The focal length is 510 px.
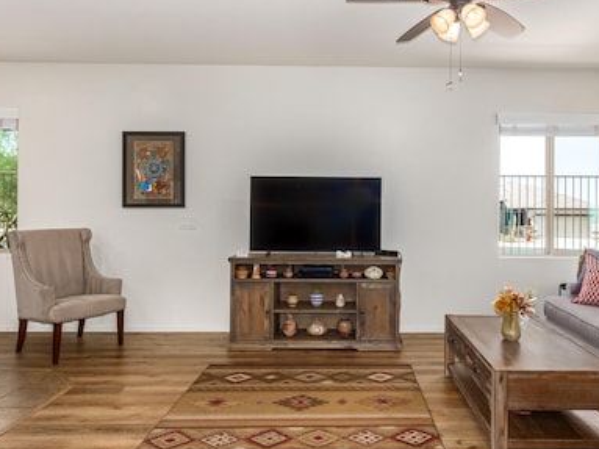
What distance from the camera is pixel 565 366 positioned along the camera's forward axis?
2.44 metres

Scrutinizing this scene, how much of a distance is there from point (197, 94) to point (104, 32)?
43.0 inches

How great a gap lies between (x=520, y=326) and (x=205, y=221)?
3145 millimetres

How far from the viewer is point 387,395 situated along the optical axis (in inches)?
132

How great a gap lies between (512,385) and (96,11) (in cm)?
362

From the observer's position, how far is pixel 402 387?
3474 millimetres

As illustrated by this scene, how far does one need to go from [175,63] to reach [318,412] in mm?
3568

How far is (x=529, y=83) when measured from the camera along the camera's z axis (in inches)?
191

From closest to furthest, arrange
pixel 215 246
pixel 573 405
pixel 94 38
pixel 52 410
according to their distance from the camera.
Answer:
pixel 573 405, pixel 52 410, pixel 94 38, pixel 215 246

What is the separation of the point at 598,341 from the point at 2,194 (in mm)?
5453

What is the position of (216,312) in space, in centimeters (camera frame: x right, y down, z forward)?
(-78, 84, 515)

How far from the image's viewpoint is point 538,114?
4808mm

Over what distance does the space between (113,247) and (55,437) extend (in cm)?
251

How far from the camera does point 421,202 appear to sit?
4.97 meters

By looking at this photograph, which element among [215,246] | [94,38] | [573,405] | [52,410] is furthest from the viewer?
[215,246]

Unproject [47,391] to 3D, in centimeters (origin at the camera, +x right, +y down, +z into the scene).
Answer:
(-163, 109, 365)

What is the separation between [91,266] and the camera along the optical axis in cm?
499

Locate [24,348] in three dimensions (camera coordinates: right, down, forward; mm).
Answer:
(-2344, 1054, 4792)

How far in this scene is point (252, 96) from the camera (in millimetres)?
5065

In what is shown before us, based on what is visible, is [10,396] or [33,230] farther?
[33,230]

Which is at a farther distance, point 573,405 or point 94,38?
point 94,38

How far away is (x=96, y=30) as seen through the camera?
4.17 metres
